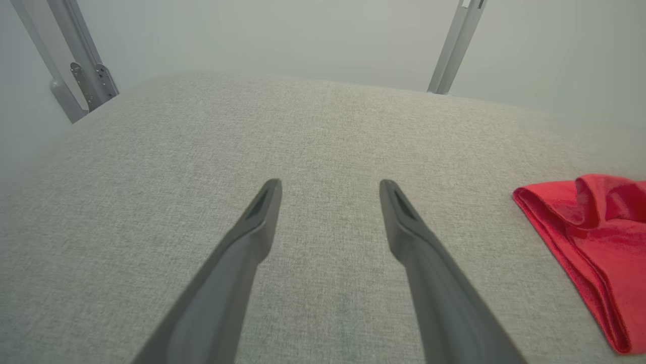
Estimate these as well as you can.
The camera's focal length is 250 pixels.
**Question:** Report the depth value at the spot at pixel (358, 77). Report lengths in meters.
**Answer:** 0.692 meters.

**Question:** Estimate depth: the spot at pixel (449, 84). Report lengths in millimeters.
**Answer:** 699 millimeters.

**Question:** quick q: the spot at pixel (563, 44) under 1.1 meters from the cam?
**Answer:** Yes.

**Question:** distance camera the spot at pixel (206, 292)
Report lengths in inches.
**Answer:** 2.4 inches.

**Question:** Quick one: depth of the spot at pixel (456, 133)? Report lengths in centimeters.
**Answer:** 28.3 centimeters.

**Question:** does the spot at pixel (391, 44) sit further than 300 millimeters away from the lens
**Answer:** Yes.

